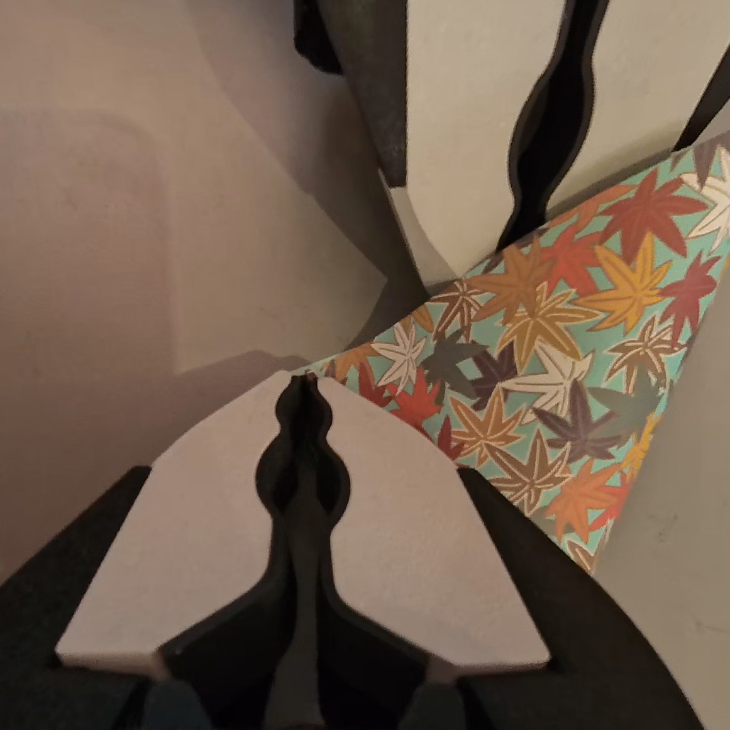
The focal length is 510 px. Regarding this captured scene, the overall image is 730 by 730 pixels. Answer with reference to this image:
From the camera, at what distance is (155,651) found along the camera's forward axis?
57mm

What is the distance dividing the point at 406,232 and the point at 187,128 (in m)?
0.073

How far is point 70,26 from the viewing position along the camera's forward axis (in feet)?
0.456

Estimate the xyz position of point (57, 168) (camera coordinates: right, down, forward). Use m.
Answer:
(-0.084, -0.052, 0.135)

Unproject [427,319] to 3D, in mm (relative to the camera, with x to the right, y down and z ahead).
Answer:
(14, -10, 130)

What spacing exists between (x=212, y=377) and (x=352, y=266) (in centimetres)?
5.2

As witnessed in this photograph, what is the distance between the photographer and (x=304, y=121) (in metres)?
0.152

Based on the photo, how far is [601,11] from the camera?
97 mm

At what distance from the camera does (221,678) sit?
0.061 metres

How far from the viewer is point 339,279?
0.494 ft

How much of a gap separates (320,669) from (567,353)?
10.9cm

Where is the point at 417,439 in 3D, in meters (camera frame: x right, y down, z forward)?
(0.009, 0.016, 0.103)

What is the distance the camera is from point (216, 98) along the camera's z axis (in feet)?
0.481

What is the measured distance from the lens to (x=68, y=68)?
0.138 m

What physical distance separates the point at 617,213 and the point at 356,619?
0.095 meters

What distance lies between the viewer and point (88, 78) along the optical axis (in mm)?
139

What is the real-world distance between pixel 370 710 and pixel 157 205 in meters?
0.156
